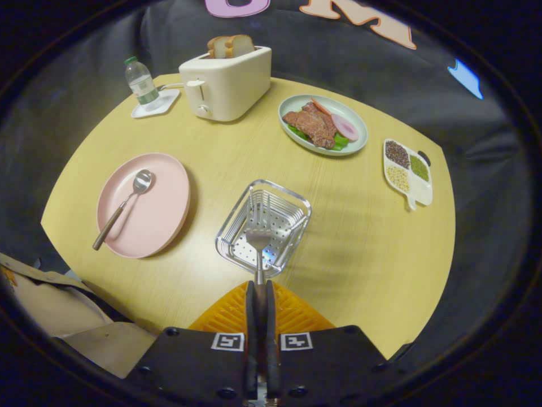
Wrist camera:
distance camera the whole round yellow wooden table at column 360, row 237
Round it.
=> 29 cm.
how far between the spot at column 340, row 243 and the whole round yellow wooden table at column 360, row 237
Round it.
=> 4 cm.
please estimate depth for the spot at column 227, row 126
Round it.
=> 36 cm.
Is the spot at column 186, row 276 less than 10 cm away from where the picture was taken? Yes or no?
=> No.
Camera-to-spot at column 340, row 243 range? Round it.
=> 28 cm.
Let me know the depth of the spot at column 380, row 232. Round it.
=> 29 cm.
Tell me how far into the scene the spot at column 176, row 257 sits, measured from the camera. Round it.
=> 27 cm.
